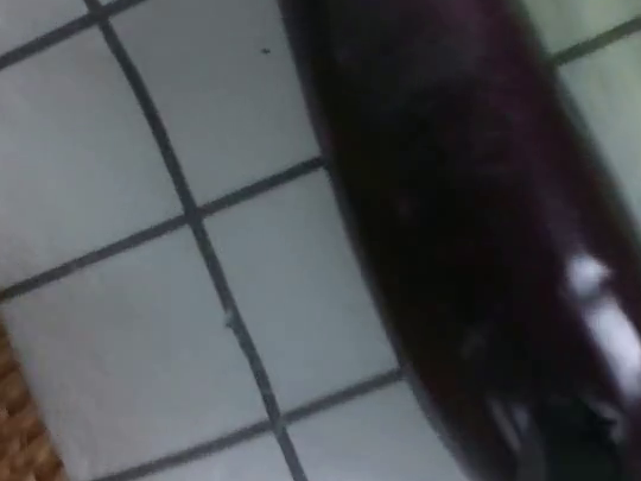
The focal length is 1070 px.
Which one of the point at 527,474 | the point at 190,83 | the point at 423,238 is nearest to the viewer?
the point at 527,474

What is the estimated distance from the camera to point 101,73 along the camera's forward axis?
0.688ft

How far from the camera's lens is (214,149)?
207 mm

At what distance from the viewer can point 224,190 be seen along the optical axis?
0.208 m

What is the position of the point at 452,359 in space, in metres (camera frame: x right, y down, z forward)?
(0.020, 0.018, 0.162)

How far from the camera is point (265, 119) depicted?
8.07 inches

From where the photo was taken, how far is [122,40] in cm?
20.7

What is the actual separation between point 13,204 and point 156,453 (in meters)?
0.058

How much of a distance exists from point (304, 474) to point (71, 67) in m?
0.092

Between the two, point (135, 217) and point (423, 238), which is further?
point (135, 217)

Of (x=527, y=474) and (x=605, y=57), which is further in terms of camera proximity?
(x=605, y=57)

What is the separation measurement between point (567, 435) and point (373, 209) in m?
0.064

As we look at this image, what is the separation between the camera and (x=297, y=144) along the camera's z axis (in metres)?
0.204

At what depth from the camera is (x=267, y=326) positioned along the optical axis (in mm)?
210

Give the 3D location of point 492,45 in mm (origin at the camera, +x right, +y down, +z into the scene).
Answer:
(25, -29, 158)

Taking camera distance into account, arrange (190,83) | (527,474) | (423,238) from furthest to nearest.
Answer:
1. (190,83)
2. (423,238)
3. (527,474)

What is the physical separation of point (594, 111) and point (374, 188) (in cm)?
5.5

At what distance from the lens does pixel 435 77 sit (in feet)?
0.516

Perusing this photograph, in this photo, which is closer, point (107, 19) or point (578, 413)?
point (578, 413)

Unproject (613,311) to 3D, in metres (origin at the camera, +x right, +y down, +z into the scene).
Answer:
(0.041, 0.010, 0.154)

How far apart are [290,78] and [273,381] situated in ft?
0.194

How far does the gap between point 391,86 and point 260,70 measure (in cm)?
5.1

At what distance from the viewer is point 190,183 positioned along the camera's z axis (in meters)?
0.209
